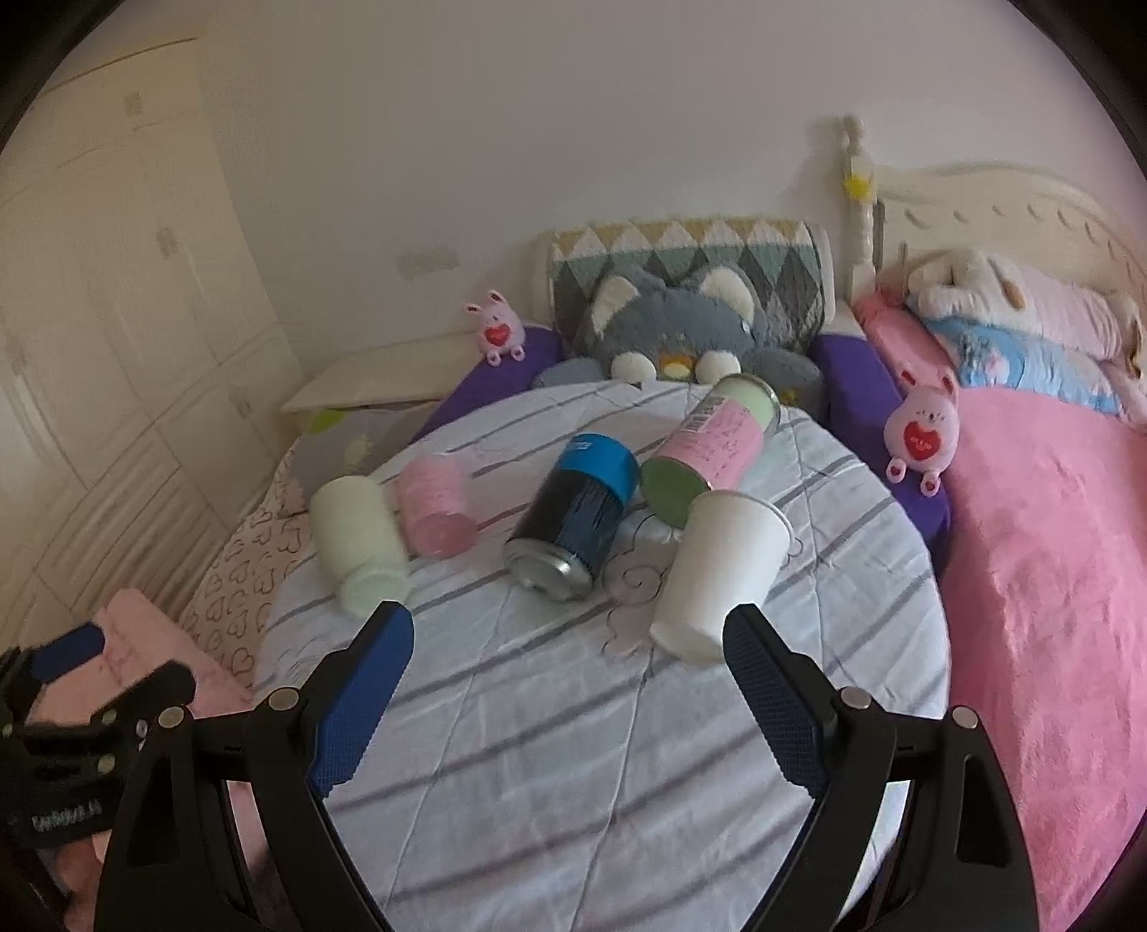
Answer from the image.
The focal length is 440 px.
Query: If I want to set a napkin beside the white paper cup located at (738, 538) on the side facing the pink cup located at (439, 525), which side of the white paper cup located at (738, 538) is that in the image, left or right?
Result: Left
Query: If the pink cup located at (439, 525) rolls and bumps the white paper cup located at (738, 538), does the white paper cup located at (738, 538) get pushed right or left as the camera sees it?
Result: Right
